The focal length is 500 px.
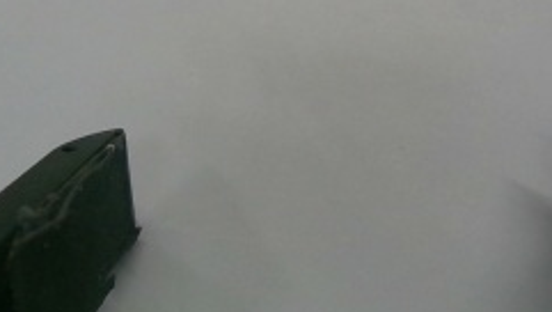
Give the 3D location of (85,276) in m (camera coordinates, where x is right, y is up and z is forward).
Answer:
(-0.027, -0.017, 0.073)

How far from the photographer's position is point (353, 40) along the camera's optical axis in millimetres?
131

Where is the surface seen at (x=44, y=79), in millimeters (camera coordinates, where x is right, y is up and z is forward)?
(-59, 20, 129)

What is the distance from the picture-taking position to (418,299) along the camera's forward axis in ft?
0.31

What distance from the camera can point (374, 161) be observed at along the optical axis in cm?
11.0

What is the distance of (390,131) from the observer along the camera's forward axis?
11.4 cm

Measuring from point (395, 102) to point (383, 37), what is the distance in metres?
0.02

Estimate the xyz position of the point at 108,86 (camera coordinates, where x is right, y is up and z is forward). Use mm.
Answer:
(-42, 18, 127)

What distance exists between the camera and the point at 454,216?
4.01 inches

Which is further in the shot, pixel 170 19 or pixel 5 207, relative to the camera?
pixel 170 19

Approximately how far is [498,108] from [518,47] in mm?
23

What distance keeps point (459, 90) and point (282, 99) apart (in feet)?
0.14

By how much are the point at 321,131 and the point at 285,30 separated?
3.5 centimetres

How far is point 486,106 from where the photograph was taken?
0.12m

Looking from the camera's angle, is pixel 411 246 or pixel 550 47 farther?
pixel 550 47

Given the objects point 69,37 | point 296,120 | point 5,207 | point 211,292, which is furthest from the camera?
point 69,37

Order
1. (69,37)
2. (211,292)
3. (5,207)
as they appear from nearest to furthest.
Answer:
(5,207), (211,292), (69,37)

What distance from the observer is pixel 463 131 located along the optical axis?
0.11 m

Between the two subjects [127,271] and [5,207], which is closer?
[5,207]

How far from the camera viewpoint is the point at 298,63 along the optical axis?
5.02 inches

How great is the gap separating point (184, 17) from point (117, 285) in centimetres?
7.5

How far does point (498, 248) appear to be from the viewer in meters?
0.10

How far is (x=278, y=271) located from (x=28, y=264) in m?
0.05
